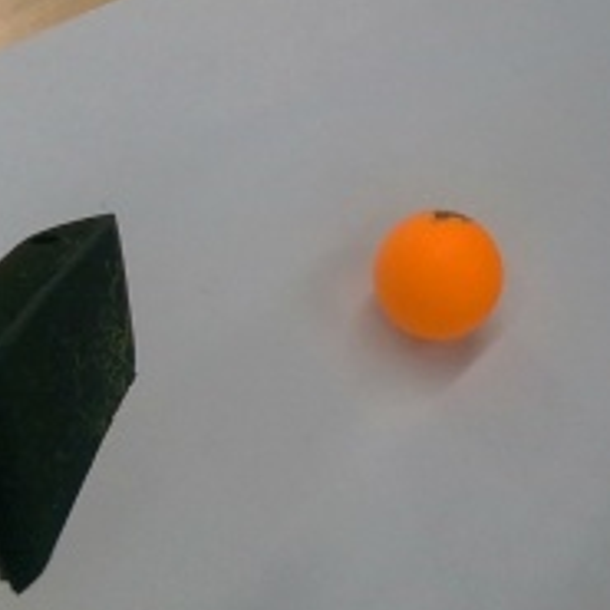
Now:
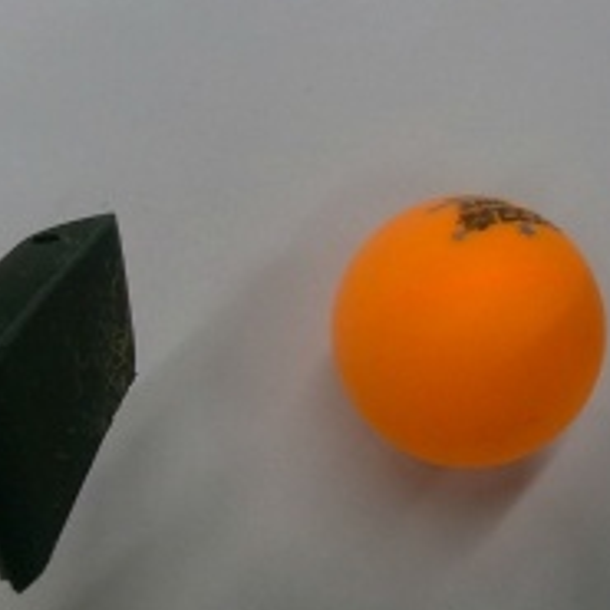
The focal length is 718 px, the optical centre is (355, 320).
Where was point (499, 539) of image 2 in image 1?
[457, 390]
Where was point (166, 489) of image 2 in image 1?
[287, 357]
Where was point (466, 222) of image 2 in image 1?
[440, 218]
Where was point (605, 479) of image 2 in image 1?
[513, 366]
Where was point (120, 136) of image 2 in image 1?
[258, 191]
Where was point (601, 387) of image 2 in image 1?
[512, 323]
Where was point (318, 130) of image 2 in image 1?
[362, 192]
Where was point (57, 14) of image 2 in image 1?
[222, 129]
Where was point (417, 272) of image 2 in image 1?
[418, 238]
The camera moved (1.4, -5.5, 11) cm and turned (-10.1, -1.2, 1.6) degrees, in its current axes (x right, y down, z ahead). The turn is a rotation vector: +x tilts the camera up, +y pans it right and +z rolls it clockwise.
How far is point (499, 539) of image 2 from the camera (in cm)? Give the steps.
In image 1: (457, 390)
Lens distortion: small
Corrected for the turn = (457, 390) rotated by (10.1, 1.2, -1.6) degrees = (472, 260)
Shift in y = 260 - 539 = -279 px
Pixels from centre = 260 - 320 = -60 px
Depth = (focal length × move down - pixels from centre × move ahead) / shift = (718 × (-5.5) - (-60) × 11) / (-279) = (-3949 - (-660)) / (-279) = -3289 / (-279) = 11.8 cm
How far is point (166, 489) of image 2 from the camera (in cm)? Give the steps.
In image 1: (287, 357)
Lens distortion: small
Corrected for the turn = (287, 357) rotated by (10.1, 1.2, -1.6) degrees = (301, 232)
Shift in y = 232 - 489 = -257 px
Pixels from centre = 232 - 320 = -88 px
Depth = (focal length × move down - pixels from centre × move ahead) / shift = (718 × (-5.5) - (-88) × 11) / (-257) = (-3949 - (-968)) / (-257) = -2981 / (-257) = 11.6 cm
